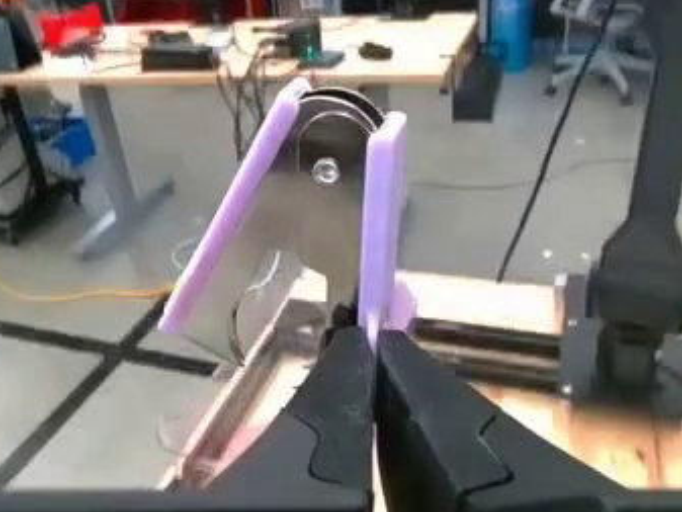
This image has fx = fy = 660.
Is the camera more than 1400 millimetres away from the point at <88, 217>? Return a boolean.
True
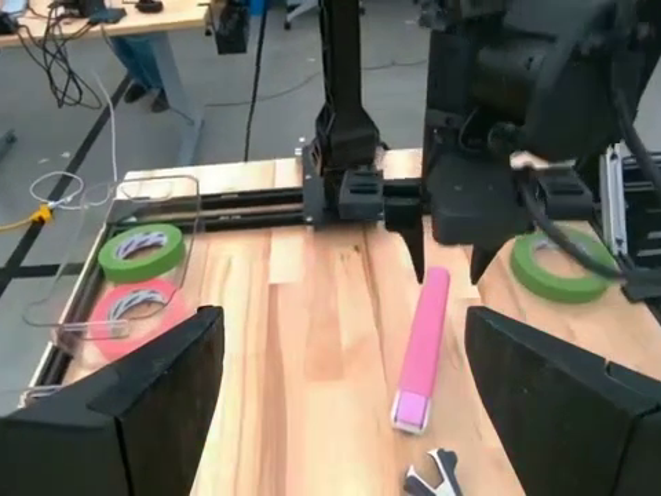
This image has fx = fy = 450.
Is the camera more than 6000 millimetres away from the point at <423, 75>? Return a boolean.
False
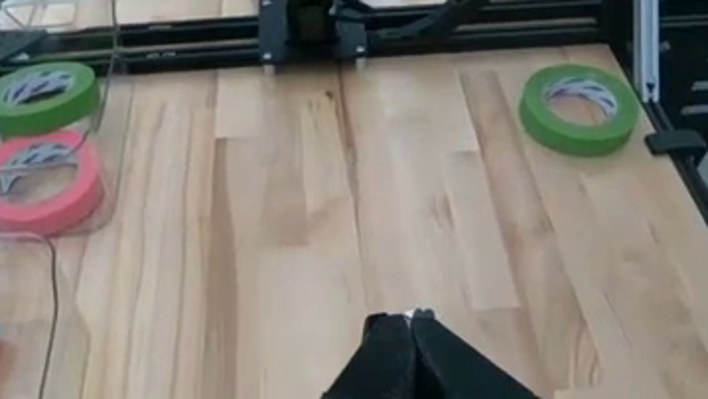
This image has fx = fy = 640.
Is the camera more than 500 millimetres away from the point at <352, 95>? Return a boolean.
True
